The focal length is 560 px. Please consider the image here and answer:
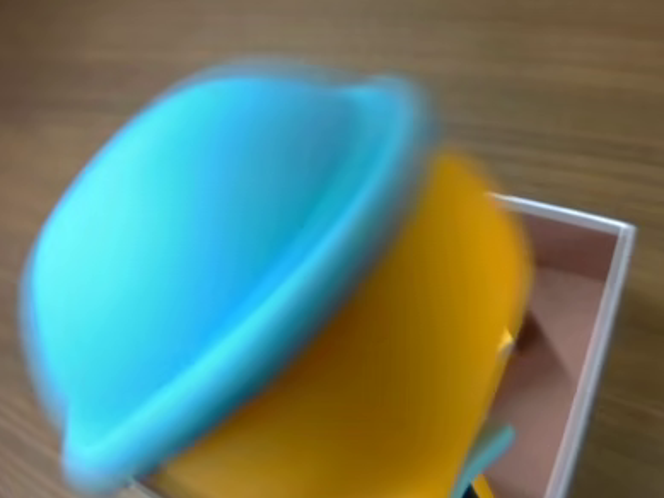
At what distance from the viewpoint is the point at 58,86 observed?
1.806 feet

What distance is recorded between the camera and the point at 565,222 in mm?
257

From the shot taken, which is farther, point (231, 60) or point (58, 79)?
point (58, 79)

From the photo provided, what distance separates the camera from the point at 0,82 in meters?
0.58

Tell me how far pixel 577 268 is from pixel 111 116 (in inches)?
16.08

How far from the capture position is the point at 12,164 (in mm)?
536

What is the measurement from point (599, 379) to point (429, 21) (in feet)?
0.94

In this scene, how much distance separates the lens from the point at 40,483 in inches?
16.07

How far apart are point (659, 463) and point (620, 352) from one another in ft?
0.20

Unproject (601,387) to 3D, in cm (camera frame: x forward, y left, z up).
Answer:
(28.5, -14.8, -7.7)

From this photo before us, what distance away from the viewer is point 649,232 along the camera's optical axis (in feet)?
0.99

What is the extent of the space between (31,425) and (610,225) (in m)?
0.41

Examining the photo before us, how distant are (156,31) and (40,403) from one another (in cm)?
32.7

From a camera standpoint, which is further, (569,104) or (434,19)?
(434,19)

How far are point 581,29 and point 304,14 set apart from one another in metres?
0.22

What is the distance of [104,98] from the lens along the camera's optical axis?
521mm

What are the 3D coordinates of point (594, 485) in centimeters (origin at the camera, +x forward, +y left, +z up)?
(27.2, -13.8, -12.5)

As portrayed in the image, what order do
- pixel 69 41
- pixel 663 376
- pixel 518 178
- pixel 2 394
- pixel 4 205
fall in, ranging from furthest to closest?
pixel 69 41, pixel 4 205, pixel 2 394, pixel 518 178, pixel 663 376

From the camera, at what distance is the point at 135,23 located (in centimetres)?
54.1

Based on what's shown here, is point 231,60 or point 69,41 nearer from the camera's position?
point 231,60

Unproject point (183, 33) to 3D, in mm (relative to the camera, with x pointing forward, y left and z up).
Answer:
(512, 128, 190)

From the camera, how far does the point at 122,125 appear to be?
50.2cm

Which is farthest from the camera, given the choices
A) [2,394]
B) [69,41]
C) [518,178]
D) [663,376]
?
[69,41]
